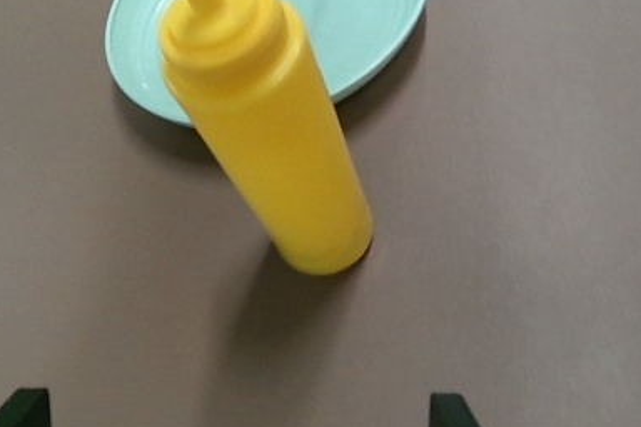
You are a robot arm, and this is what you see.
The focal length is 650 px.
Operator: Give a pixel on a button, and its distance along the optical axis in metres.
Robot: No button visible.
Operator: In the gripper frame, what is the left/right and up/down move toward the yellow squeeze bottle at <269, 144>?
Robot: Right by 0.006 m; up by 0.063 m.
